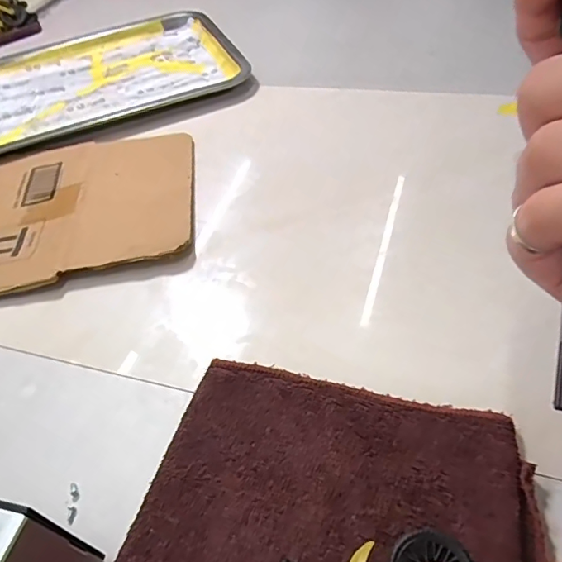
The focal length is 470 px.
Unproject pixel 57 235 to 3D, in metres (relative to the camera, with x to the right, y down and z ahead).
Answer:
(-0.188, -0.038, 0.401)

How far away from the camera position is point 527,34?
168mm

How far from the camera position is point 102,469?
268mm

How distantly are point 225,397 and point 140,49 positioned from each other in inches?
22.35

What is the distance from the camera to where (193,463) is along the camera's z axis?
0.257 metres

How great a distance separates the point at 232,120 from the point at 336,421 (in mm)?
370

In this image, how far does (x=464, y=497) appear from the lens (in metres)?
0.230

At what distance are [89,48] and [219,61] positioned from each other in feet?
0.680

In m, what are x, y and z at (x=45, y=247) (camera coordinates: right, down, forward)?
(-0.194, -0.027, 0.393)

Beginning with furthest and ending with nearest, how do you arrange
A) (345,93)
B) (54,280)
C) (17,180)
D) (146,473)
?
1. (345,93)
2. (17,180)
3. (54,280)
4. (146,473)

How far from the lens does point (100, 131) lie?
0.506 m

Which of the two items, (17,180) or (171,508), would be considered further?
(17,180)

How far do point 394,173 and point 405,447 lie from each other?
26.3 centimetres

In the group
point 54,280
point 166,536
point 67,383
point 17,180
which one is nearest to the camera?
point 166,536

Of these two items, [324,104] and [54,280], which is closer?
[54,280]

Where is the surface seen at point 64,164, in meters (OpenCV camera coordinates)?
(-0.214, -0.114, 0.476)

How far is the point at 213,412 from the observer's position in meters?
0.276

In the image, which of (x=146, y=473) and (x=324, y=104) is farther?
(x=324, y=104)

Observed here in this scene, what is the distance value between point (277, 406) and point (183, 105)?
1.283ft

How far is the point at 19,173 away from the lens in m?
0.478

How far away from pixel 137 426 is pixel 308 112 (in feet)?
1.193

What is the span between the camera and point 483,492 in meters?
0.231

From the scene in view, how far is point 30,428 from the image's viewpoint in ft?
0.955
